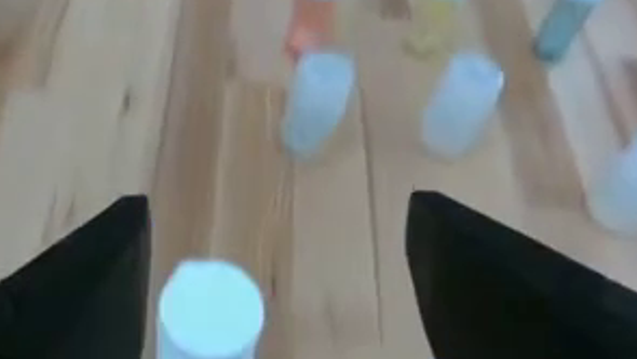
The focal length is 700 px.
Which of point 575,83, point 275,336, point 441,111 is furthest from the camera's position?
point 575,83

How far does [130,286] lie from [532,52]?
480 mm

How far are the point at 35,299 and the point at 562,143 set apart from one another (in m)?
0.44

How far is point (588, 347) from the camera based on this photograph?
6.8 centimetres

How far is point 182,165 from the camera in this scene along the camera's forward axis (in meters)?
0.40

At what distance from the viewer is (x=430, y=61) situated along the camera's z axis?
1.625 ft

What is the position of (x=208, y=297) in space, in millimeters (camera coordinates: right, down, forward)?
(-42, 44, 263)

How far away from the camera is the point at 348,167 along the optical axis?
1.393 feet

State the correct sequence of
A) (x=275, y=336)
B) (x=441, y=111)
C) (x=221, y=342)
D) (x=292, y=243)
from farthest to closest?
1. (x=441, y=111)
2. (x=292, y=243)
3. (x=275, y=336)
4. (x=221, y=342)

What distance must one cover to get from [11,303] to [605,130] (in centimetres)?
47.4

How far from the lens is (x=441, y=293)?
9.8 centimetres

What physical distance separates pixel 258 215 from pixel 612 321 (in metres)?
0.33

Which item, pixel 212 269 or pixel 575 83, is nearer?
pixel 212 269

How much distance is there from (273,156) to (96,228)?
1.077 feet

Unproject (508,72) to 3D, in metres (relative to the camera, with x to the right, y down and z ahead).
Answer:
(0.129, -0.075, 0.503)

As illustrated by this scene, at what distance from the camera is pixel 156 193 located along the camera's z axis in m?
0.38

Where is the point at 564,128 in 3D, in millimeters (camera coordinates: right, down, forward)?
(158, -35, 481)

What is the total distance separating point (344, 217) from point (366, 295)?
47 mm

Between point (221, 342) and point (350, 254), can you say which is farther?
point (350, 254)

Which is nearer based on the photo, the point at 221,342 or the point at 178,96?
the point at 221,342

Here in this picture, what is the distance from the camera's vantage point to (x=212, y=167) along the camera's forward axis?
40.3 cm

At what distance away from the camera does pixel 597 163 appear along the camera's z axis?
0.47m

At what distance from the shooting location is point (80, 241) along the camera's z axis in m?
0.08
